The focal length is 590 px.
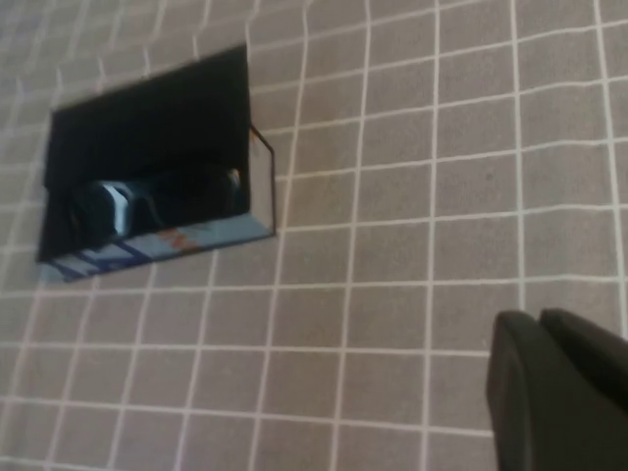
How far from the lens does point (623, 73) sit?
1.147 feet

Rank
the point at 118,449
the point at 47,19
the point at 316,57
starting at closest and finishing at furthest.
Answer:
the point at 118,449
the point at 316,57
the point at 47,19

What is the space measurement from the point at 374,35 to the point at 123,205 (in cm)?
22.0

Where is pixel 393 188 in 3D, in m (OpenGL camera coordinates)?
(0.052, 0.038, -0.381)

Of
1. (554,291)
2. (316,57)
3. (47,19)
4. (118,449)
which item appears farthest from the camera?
(47,19)

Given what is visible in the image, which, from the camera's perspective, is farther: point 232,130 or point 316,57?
point 316,57

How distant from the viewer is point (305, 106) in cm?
44.1

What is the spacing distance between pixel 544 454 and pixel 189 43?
1.738 feet

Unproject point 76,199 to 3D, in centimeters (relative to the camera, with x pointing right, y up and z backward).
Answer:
(-17.2, 3.5, -43.7)

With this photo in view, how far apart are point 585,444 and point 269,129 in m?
0.398

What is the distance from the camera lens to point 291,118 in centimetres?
44.2

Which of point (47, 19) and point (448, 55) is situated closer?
point (448, 55)

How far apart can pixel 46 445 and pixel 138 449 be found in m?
0.079

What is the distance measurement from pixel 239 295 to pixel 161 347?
0.065 metres

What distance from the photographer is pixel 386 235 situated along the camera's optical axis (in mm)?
370

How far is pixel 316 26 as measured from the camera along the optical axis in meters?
0.470

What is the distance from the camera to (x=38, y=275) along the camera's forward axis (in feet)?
1.642

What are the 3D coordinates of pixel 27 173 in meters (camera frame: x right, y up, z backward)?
(-0.270, 0.071, -0.570)

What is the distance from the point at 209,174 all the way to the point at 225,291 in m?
0.080

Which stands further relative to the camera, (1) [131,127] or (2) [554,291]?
(1) [131,127]

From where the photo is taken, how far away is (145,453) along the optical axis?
1.238ft

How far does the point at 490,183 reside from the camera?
35.6 cm

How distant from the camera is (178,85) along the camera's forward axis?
437 mm
